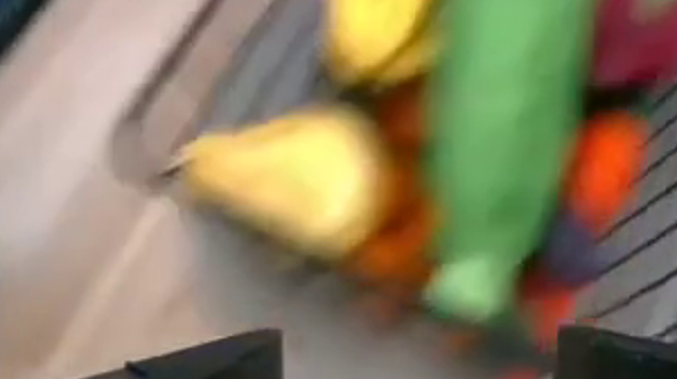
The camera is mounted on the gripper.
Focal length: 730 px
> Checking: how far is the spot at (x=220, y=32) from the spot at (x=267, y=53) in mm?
35 mm
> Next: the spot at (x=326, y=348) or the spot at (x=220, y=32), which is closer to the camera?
the spot at (x=326, y=348)
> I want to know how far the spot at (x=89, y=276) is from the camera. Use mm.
406 mm
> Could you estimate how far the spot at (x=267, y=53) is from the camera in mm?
457 mm
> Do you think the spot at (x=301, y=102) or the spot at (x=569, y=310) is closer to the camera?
the spot at (x=569, y=310)
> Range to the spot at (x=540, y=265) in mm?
367 mm
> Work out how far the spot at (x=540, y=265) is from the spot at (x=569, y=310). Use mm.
29 mm
